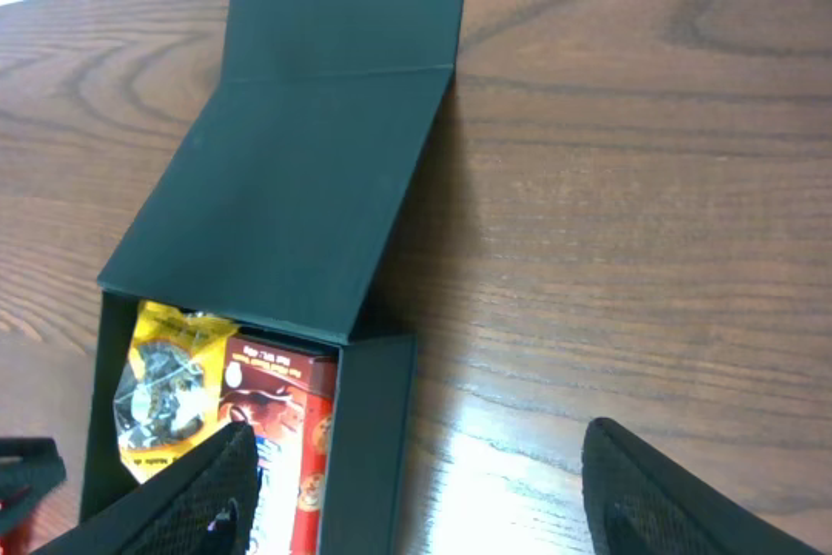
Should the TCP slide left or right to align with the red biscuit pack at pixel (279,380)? left
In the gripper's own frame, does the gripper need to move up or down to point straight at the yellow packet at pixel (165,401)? down
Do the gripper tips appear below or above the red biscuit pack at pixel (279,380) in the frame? below
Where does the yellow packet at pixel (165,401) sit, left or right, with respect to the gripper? left
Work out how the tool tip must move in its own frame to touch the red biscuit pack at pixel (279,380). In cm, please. left: 6.9 cm, down: 8.4 cm and forward: 13.9 cm
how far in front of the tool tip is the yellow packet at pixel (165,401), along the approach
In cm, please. 16.0 cm
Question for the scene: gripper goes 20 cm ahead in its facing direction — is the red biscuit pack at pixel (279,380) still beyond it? no
